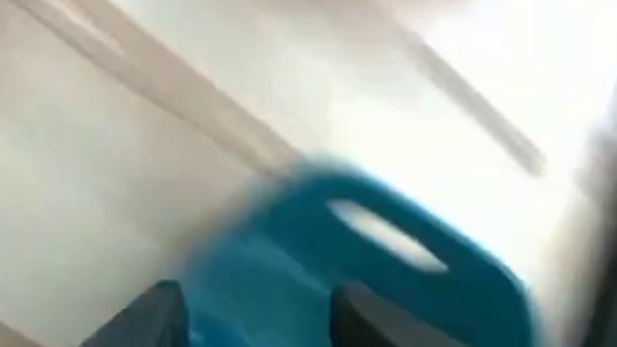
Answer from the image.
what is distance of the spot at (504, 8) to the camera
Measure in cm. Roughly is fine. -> The spot at (504, 8) sits about 29 cm away.
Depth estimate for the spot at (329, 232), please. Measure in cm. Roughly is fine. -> Depth: 18 cm.
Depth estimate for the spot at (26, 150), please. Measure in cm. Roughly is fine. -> Roughly 17 cm.
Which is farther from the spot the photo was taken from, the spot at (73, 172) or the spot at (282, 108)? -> The spot at (282, 108) is deeper.
